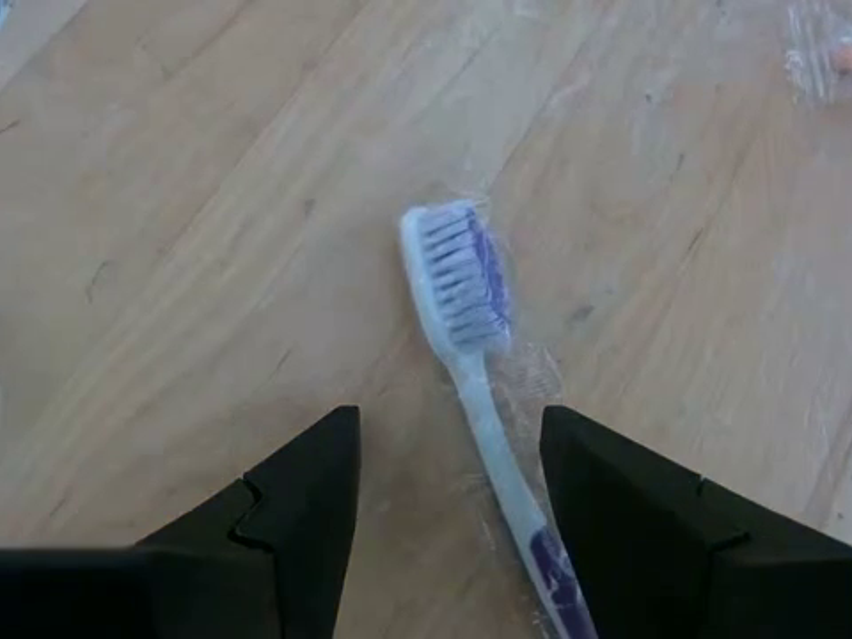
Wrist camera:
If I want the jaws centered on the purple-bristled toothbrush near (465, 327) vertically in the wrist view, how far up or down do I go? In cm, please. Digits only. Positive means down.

-1.7

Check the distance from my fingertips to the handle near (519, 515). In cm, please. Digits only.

2.3

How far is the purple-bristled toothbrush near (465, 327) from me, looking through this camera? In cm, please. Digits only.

11.2

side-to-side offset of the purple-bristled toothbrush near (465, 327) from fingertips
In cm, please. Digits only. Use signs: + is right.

+0.4

